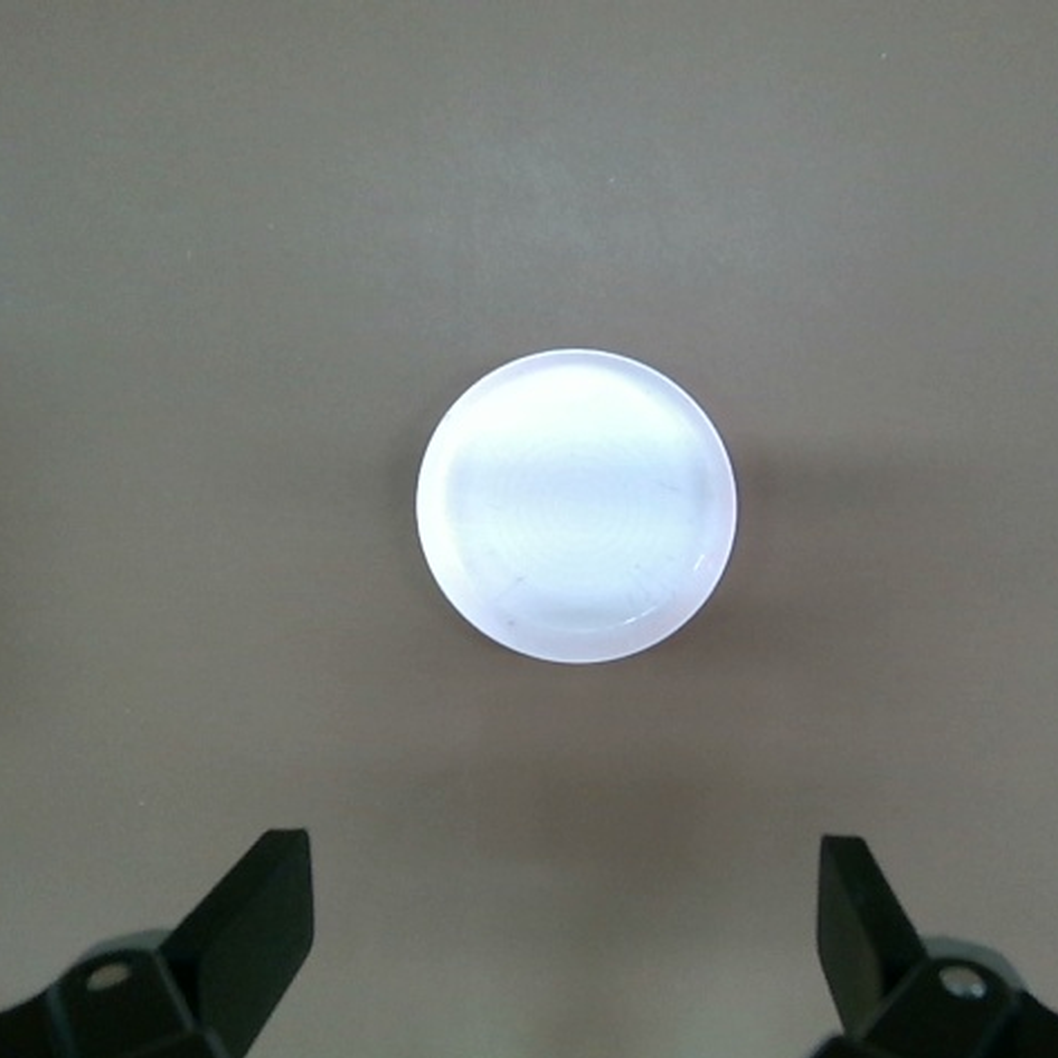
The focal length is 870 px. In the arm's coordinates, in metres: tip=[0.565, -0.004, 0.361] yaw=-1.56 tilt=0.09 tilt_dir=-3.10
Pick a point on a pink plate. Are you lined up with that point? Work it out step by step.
Pink plate: pixel (575, 504)
Spot straight below the gripper: (603, 516)
Offset right in the image ≈ -0.016 m
Offset up in the image ≈ 0.008 m
Image right, in the arm's axes = (cos(yaw), sin(yaw)) = (cos(-1.56), sin(-1.56)) = (0.011, -1.000)
Image up, in the arm's axes = (-sin(yaw), cos(yaw)) = (1.000, 0.011)
Move = offset right * image right + offset up * image up = -0.016 * (0.011, -1.000) + 0.008 * (1.000, 0.011) = (0.008, 0.016) m
Target = tip + move = (0.565, -0.004) + (0.008, 0.016) = (0.573, 0.012) m
Distance to move = sqrt(0.008^2 + 0.016^2) = 0.018 m
Lined up (within 0.02 m)? 0.018 < 0.02, so yes
